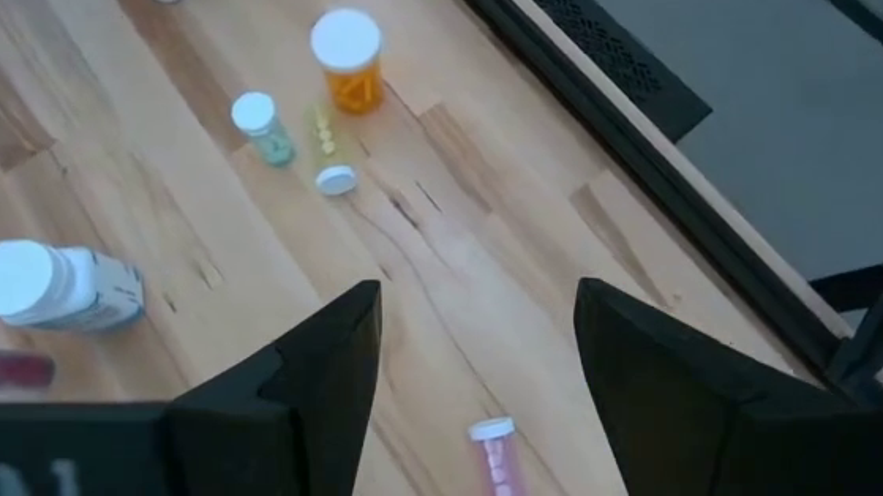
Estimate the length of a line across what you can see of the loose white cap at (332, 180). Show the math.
True size ≈ 2.8 cm
Endpoints: (315, 180), (356, 180)
Size in pixels = 356 - 315 = 41 px
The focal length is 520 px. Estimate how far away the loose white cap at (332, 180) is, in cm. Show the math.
Distance = focal length × true size / size in pixels = 520 × 2.8 / 41 = 35.5 cm
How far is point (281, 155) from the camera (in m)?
0.358
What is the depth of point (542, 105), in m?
0.389
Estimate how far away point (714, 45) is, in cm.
137.9
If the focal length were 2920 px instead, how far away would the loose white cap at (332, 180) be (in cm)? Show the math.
Distance = focal length × true size / size in pixels = 2920 × 2.8 / 41 = 199.4 cm
